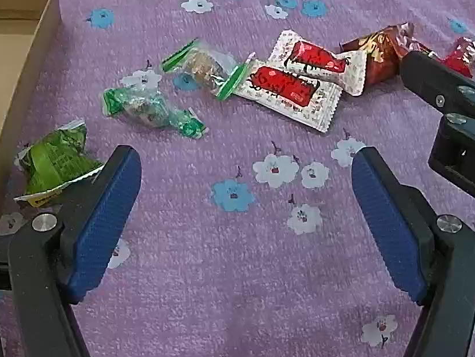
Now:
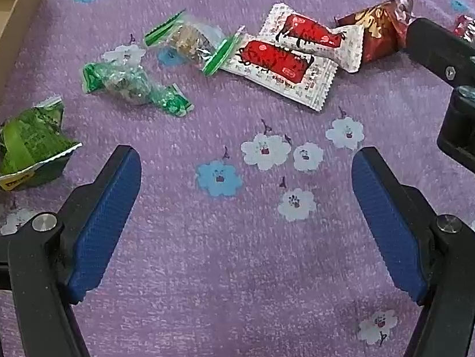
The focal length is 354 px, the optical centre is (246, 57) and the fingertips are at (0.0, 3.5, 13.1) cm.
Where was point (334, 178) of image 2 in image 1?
[339, 195]
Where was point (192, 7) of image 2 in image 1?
[204, 34]
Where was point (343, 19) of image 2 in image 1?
[347, 44]
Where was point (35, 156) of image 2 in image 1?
[64, 176]
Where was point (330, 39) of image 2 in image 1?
[335, 64]
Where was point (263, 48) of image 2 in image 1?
[272, 74]
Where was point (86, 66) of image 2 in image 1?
[106, 91]
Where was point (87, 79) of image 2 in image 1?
[108, 103]
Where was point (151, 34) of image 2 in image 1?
[167, 61]
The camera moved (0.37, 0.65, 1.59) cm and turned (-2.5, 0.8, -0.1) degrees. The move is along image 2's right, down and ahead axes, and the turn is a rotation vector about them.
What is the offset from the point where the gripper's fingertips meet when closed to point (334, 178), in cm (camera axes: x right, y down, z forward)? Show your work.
Match in image 1: (339, 195)
Lens distortion: too large to triangulate
Depth by eye ≈ 18.0 cm
Right of the camera ≈ 4.8 cm
Down from the camera ≈ 6.6 cm
Offset = (right, down, depth) − fingertips = (4.8, 6.6, 18.0) − (0.0, 3.5, 13.1) = (4.8, 3.1, 4.9) cm
Would closing now pinch that exact spot? no
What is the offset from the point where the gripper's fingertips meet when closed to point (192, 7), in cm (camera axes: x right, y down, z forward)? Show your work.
Match in image 1: (204, 34)
Lens distortion: small
Without the rotation = (204, 34) rotated by (2.5, -0.8, 0.1) degrees = (199, 18)
Parallax in y = 18 − 7 = 11 px
Pixels from centre = 18 − 57 = -39 px
Depth = (focal length × move down − pixels from centre × move ahead) / parallax = (354 × 0.65 − (-39) × 1.59) / 11 = (230.1 − (-62.01)) / 11 = 292.11 / 11 = 26.6 cm
Right of the camera = (x − centre x) × depth / focal length = (192 − 246) × 26.6 / 354 = -4.1 cm
Down from the camera = (y − centre y) × depth / focal length = (7 − 57) × 26.6 / 354 = -3.8 cm
Offset = (right, down, depth) − fingertips = (-4.1, -3.8, 26.6) − (0.0, 3.5, 13.1) = (-4.1, -7.3, 13.5) cm
Would closing now pinch that exact spot? no
